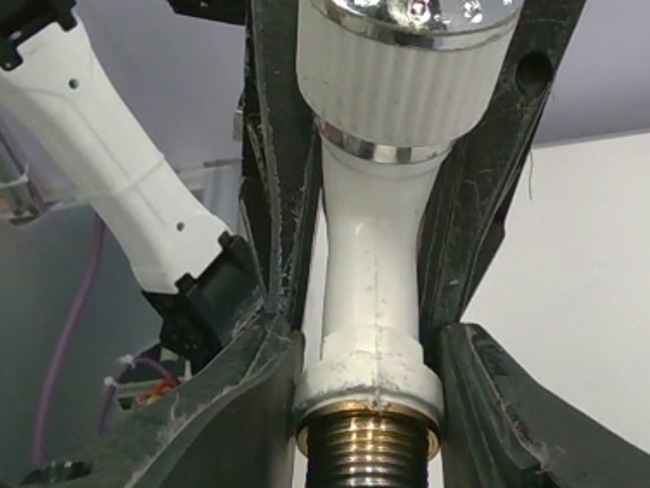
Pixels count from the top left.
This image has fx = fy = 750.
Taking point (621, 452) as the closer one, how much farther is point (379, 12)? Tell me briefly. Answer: Relative to the camera, point (379, 12) is deeper than point (621, 452) by 37 mm.
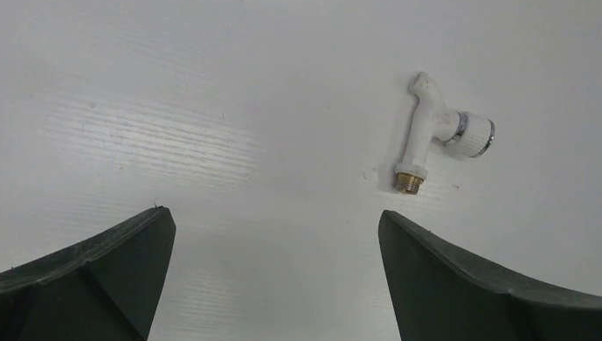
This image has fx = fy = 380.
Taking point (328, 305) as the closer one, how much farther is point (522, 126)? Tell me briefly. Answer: Relative to the camera, point (522, 126) is deeper than point (328, 305) by 74 mm.
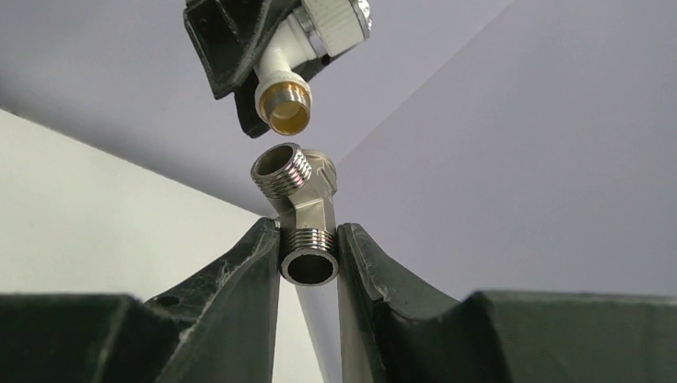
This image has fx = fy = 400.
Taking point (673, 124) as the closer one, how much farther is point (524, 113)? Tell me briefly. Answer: Relative to the camera, point (524, 113) is deeper than point (673, 124) by 152 mm.
